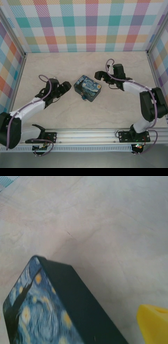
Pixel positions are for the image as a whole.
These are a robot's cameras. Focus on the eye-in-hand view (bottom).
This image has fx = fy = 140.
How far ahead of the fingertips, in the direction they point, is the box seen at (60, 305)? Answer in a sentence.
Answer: Only counting the approach direction, the box seen at (60, 305) is forward of the fingertip plane by 44 mm.
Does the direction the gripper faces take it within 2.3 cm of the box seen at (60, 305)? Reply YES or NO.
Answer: NO
